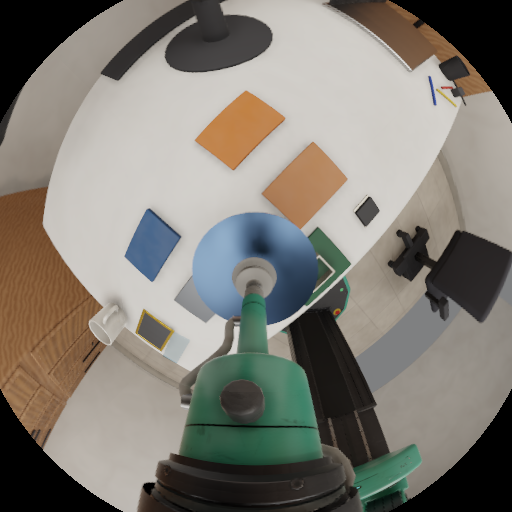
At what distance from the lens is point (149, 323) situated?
1.242ft

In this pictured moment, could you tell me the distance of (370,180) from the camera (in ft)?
0.859

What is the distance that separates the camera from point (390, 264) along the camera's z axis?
109.6cm

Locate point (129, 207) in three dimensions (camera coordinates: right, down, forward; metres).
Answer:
(-0.260, -0.100, 0.281)

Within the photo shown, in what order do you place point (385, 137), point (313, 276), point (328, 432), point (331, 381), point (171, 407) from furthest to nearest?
point (171, 407) → point (331, 381) → point (328, 432) → point (385, 137) → point (313, 276)

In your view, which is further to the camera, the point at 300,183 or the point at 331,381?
the point at 331,381

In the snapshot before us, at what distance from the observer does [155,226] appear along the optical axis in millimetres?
284

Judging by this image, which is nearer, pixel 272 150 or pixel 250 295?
pixel 250 295

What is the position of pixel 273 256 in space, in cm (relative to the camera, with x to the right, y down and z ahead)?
(1.7, 0.0, 16.4)

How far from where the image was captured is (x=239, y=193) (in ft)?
0.912

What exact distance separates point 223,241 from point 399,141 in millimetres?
418

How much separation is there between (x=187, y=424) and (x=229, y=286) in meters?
0.142

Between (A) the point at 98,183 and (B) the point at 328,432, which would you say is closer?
(A) the point at 98,183

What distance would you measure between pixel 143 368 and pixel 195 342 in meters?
2.107

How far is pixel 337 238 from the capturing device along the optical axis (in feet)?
0.994

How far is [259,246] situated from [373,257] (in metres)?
1.317

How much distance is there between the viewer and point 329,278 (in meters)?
0.323

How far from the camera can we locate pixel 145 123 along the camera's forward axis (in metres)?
0.222

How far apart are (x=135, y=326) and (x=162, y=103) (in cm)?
56.1

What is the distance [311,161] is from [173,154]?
24.1 centimetres

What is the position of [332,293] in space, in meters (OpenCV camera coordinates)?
(0.449, 0.220, 0.936)

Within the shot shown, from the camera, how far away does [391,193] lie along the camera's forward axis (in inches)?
10.51

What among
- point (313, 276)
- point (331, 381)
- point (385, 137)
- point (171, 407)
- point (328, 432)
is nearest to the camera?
point (313, 276)
